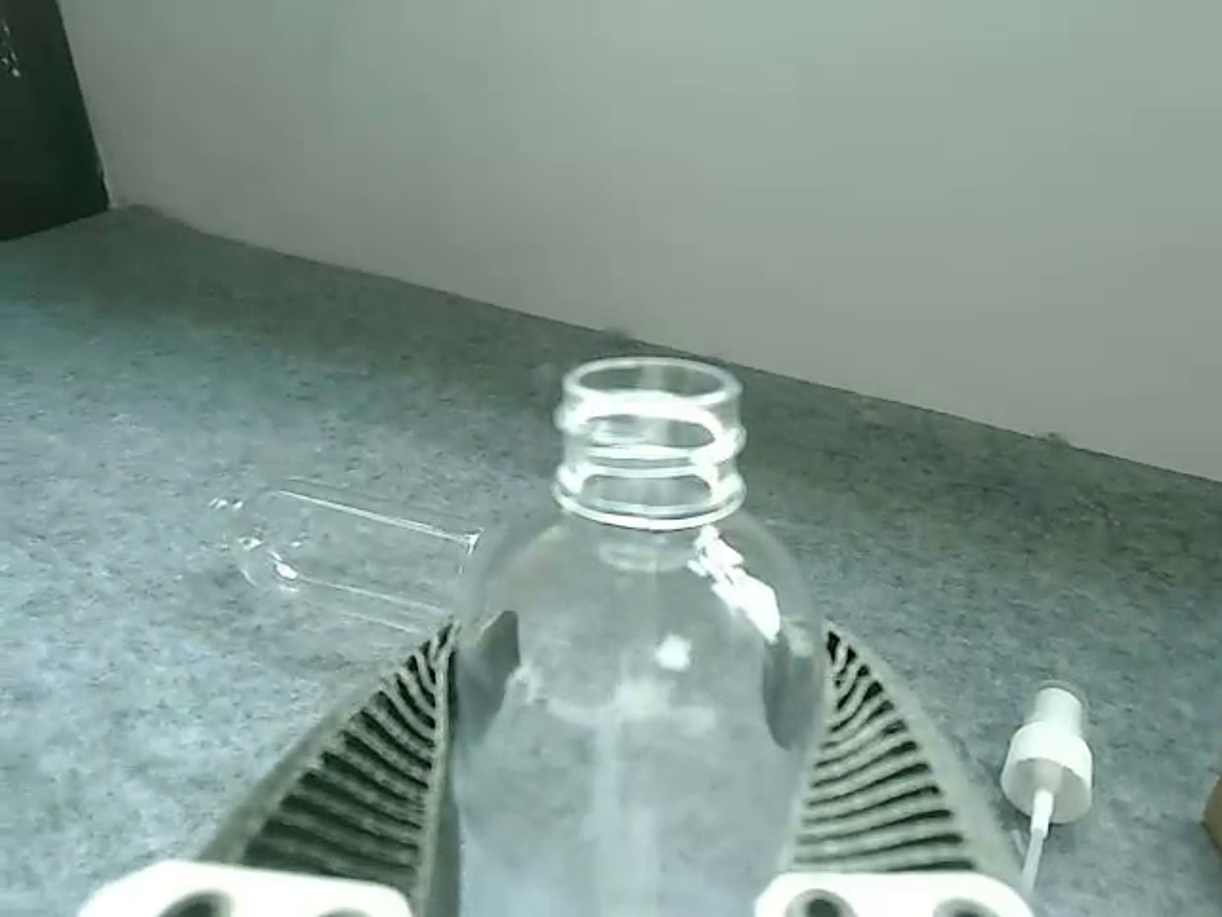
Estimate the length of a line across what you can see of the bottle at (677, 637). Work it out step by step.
Physical span ~ 4.4 cm
Endpoints: (461, 637), (821, 637)
Apparent span = 821 - 461 = 360 px
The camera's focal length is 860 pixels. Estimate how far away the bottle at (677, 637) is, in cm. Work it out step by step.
Depth = focal length * physical span / apparent span = 860 * 4.4 / 360 = 10.5 cm
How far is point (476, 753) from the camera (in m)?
0.101
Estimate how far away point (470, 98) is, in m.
0.498
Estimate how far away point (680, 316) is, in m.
0.503
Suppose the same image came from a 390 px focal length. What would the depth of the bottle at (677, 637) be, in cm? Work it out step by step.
Depth = focal length * physical span / apparent span = 390 * 4.4 / 360 = 4.8 cm
